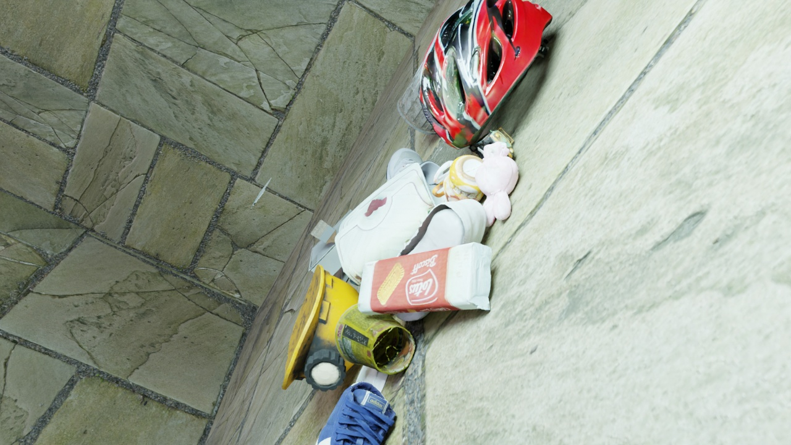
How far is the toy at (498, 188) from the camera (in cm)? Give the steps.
Edge pixels: (487, 144), (508, 218)
Real size across the view ≈ 10.2 cm
Size in pixels = √((508 - 487)² + (218 - 144)²) = 77 px
Focal length ≈ 570 px
Depth = focal length × real size / size in pixels = 570 × 10.2 / 77 = 75.5 cm
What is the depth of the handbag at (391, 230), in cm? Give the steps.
Edge pixels: (340, 262), (429, 186)
Real size across the view ≈ 19.8 cm
Size in pixels = √((429 - 340)² + (262 - 186)²) = 117 px
Depth = focal length × real size / size in pixels = 570 × 19.8 / 117 = 96.5 cm
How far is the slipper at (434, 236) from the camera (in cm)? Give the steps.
Edge pixels: (479, 203), (395, 315)
Real size across the view ≈ 19.9 cm
Size in pixels = √((479 - 395)² + (315 - 203)²) = 140 px
Depth = focal length × real size / size in pixels = 570 × 19.9 / 140 = 81.0 cm
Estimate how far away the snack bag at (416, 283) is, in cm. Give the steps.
Edge pixels: (361, 281), (490, 277)
Real size across the view ≈ 16.9 cm
Size in pixels = √((490 - 361)² + (281 - 277)²) = 129 px
Depth = focal length × real size / size in pixels = 570 × 16.9 / 129 = 74.7 cm
